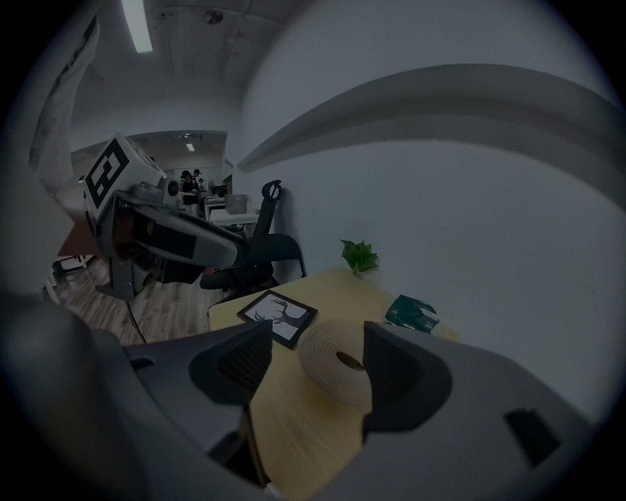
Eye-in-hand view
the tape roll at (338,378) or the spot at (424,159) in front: The tape roll at (338,378)
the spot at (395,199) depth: 50 cm
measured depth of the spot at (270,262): 128 cm
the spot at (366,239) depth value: 64 cm
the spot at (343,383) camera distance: 22 cm
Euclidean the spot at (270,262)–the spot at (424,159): 124 cm
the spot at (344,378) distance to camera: 23 cm
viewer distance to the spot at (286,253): 104 cm
